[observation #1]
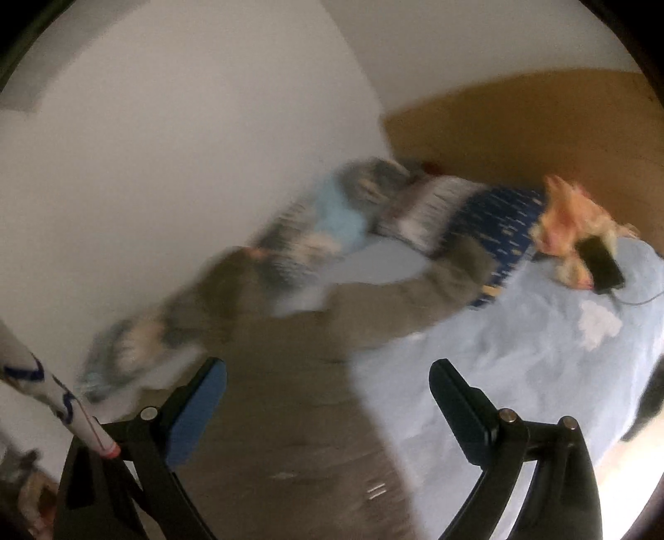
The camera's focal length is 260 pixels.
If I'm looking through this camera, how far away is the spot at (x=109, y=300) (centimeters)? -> 112.5 centimetres from the camera.
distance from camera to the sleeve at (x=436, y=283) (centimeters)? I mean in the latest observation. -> It's 51.7 centimetres away.
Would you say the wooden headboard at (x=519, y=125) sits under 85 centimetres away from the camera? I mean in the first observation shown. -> yes
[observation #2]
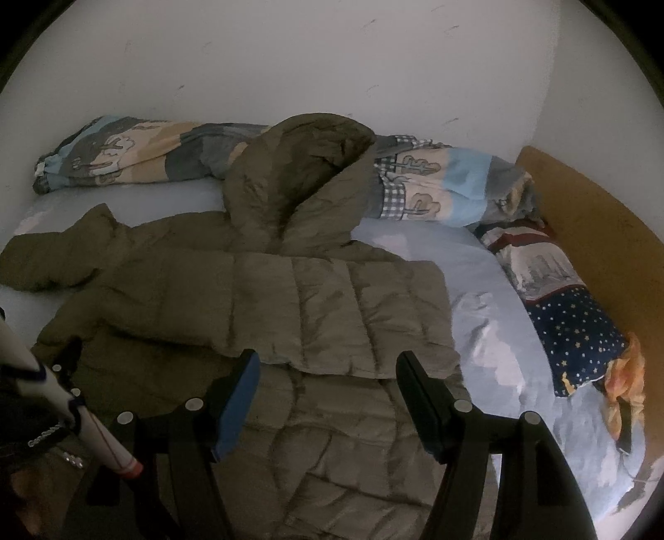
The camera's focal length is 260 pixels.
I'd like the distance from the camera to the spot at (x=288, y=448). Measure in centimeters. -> The depth is 16.8 centimetres.
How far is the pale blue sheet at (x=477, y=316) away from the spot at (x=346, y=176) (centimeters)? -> Best guess: 33.6 centimetres.
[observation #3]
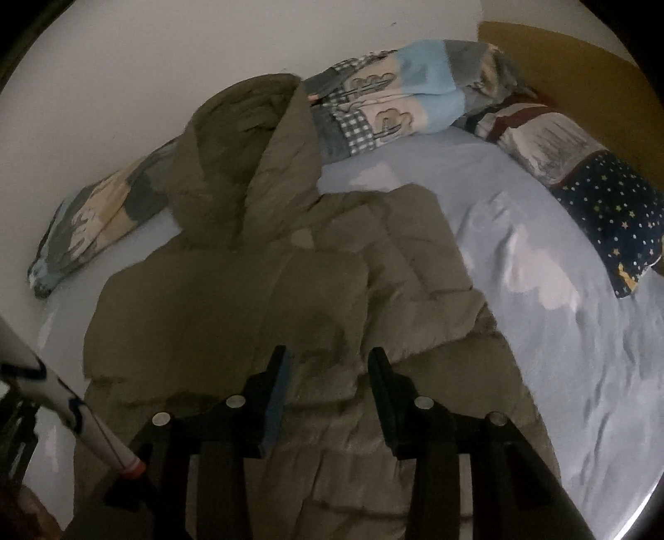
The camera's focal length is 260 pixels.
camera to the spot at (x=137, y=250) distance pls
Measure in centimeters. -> Roughly 45.1 centimetres from the viewpoint.
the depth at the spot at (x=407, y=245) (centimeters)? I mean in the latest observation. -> It's roughly 23.1 centimetres from the lens.
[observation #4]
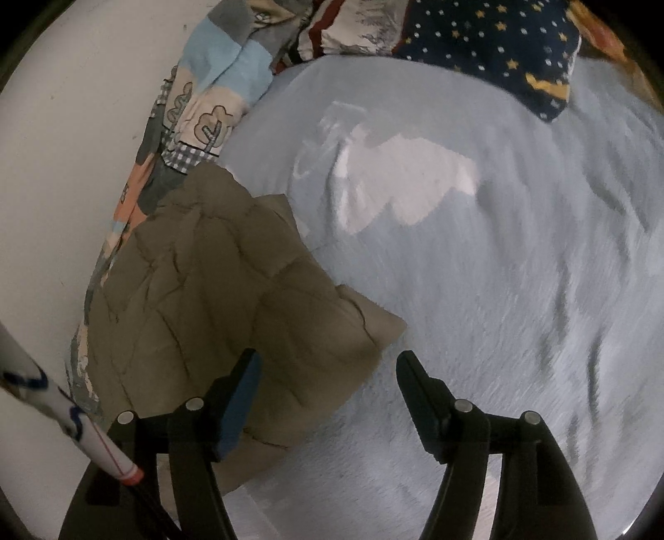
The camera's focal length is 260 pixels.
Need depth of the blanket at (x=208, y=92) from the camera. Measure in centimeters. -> Its depth is about 34.8 centimetres.
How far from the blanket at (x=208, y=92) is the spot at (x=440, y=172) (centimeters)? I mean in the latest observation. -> Roughly 46.3 centimetres in a straight line.
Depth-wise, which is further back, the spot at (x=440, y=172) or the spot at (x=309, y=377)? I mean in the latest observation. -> Farther: the spot at (x=440, y=172)
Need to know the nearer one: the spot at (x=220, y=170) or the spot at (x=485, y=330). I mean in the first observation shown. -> It's the spot at (x=485, y=330).
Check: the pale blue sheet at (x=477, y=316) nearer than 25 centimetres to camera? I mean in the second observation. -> no
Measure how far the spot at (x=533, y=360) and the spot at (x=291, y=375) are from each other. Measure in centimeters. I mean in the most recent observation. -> They're about 13.9 centimetres apart.
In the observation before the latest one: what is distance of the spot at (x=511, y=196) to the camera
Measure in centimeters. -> Close to 32.7 centimetres.
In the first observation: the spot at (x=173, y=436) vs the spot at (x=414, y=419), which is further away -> It would be the spot at (x=414, y=419).
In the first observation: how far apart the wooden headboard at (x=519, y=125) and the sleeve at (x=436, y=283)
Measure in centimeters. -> Roughly 55.1 centimetres.
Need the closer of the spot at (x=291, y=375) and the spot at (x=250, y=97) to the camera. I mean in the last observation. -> The spot at (x=291, y=375) is closest.
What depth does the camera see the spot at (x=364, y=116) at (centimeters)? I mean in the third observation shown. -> Close to 43.0 centimetres.
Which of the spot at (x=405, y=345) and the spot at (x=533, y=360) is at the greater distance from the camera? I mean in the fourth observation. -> The spot at (x=405, y=345).
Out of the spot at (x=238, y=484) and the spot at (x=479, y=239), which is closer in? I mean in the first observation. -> Should be the spot at (x=238, y=484).
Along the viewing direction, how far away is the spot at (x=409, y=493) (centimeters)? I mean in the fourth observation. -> Its depth is about 11.9 centimetres.
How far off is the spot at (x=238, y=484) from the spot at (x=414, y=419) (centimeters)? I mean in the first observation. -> Estimated: 27.8 centimetres.
